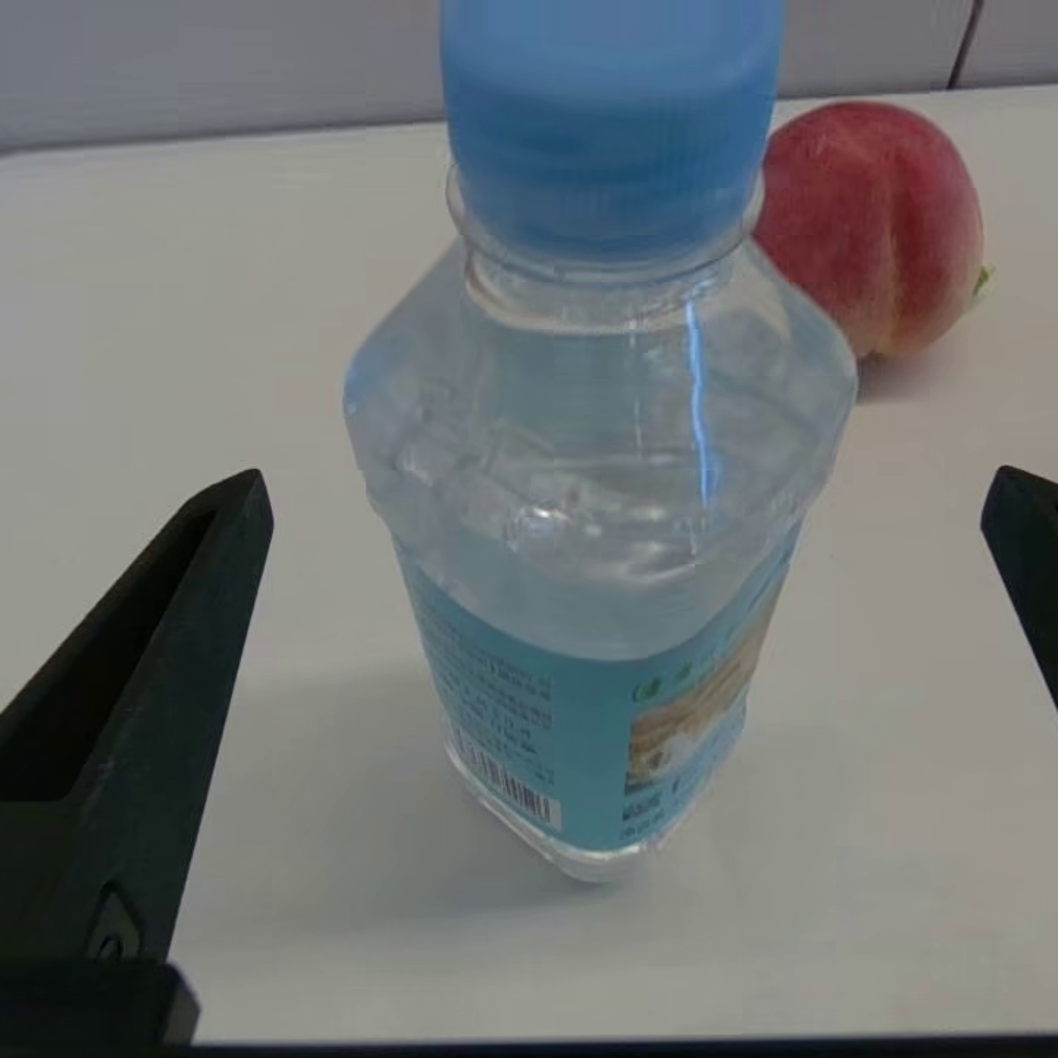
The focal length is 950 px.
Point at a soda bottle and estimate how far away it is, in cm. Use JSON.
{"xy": [598, 498], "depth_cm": 11.4}
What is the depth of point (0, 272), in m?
0.331
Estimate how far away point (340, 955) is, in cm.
20.1
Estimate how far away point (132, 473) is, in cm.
27.7
